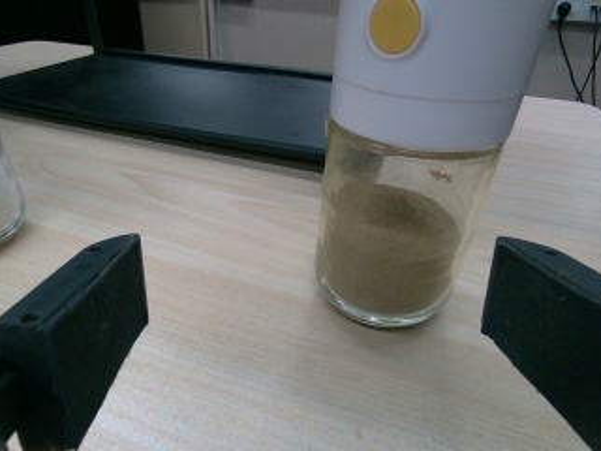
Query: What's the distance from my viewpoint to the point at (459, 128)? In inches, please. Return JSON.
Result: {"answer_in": 4.6}
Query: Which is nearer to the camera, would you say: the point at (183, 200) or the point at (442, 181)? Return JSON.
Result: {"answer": "point at (442, 181)"}
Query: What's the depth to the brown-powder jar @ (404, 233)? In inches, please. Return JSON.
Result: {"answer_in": 5.5}
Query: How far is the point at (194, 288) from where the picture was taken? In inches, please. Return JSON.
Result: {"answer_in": 7.3}
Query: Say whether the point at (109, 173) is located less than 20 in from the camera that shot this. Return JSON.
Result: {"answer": true}
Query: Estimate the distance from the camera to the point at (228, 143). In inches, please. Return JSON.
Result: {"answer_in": 11.5}
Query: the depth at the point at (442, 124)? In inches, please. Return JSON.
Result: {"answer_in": 4.6}
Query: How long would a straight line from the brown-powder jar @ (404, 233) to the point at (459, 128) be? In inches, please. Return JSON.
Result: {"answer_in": 1.5}
